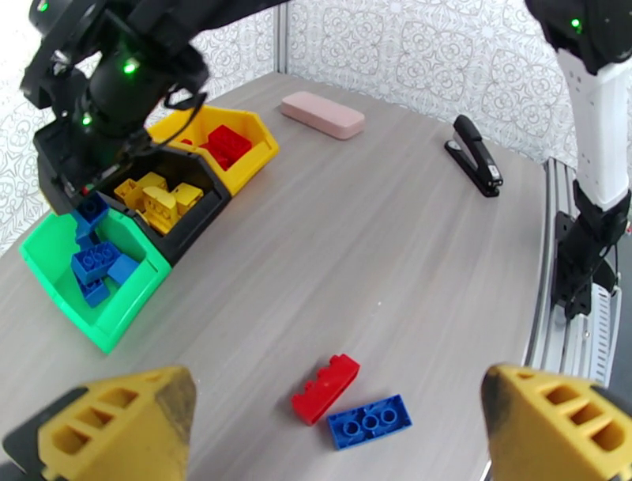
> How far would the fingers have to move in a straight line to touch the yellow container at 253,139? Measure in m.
about 0.429 m
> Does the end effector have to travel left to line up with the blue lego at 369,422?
nope
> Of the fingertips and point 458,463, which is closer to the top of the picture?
the fingertips
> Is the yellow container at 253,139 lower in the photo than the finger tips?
nope
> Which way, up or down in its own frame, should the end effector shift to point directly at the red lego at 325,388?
down
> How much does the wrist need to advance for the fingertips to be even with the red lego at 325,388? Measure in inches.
about 3.9 in
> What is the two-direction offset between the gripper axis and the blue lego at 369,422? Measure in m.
0.029 m right / 0.164 m down
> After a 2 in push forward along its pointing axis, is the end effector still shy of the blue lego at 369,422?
yep
